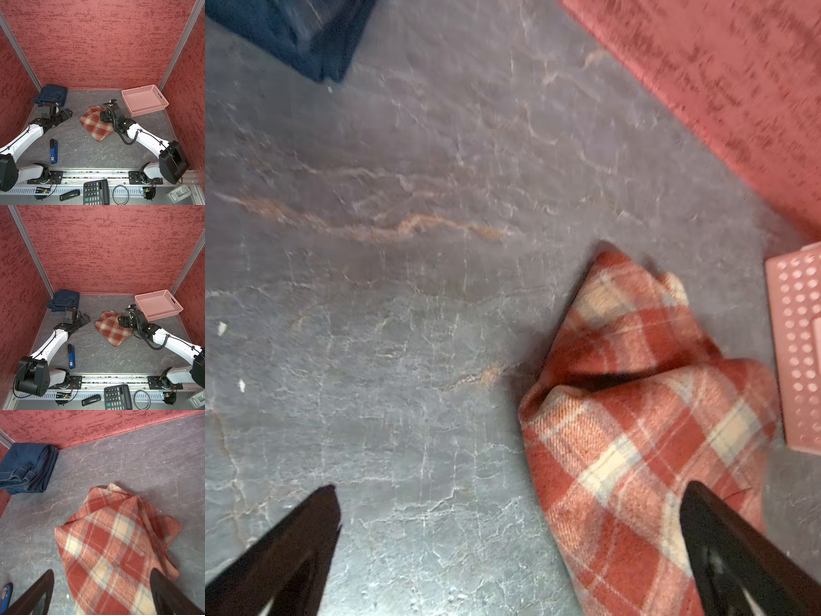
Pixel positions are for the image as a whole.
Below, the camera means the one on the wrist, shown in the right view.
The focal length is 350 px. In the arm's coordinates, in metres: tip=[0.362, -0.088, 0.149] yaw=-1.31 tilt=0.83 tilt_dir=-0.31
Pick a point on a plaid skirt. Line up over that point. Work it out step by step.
Plaid skirt: at (634, 427)
Going straight down, the gripper lands at: (389, 439)
Error right in the image ≈ 0.144 m
Error up in the image ≈ 0.004 m
Image right, in the arm's axes = (cos(yaw), sin(yaw)) = (cos(-1.31), sin(-1.31)) = (0.258, -0.966)
Image up, in the arm's axes = (-sin(yaw), cos(yaw)) = (0.966, 0.258)
Move = error right × image right + error up × image up = 0.144 × (0.258, -0.966) + 0.004 × (0.966, 0.258) = (0.041, -0.138) m
New position = tip + move = (0.362, -0.088) + (0.041, -0.138) = (0.403, -0.226) m
Length of the move = √(0.041² + (-0.138)²) = 0.144 m
Lined up already (within 0.02 m)? 0.144 ≥ 0.02, so no
